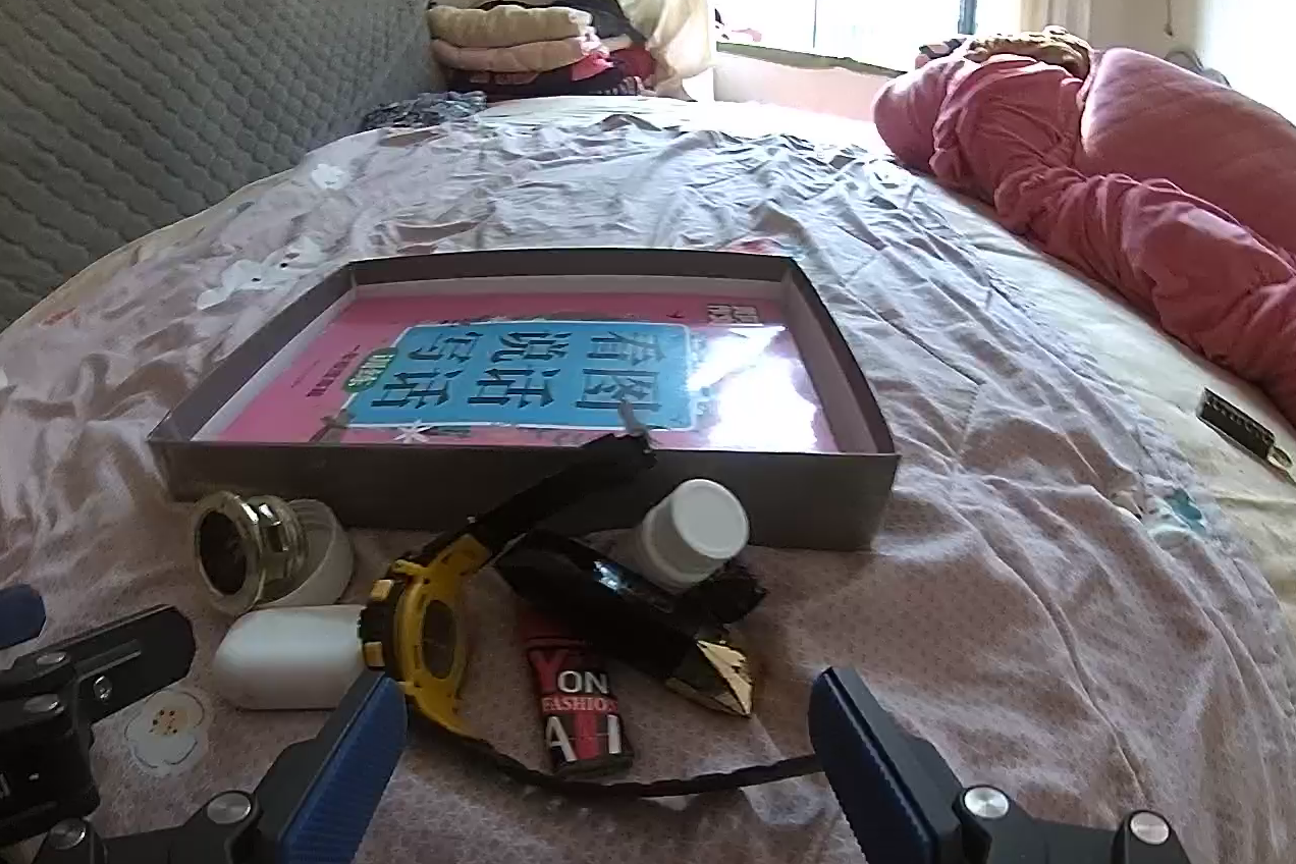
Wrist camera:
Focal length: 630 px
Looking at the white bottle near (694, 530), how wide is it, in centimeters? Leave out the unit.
2.5
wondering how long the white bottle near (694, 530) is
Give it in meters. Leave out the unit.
0.035
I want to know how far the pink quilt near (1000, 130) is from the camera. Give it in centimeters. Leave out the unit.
65.0
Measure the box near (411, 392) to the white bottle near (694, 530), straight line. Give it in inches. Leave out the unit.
7.2
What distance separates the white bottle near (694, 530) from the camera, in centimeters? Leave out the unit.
17.5
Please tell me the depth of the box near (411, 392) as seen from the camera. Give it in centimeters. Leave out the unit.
29.5
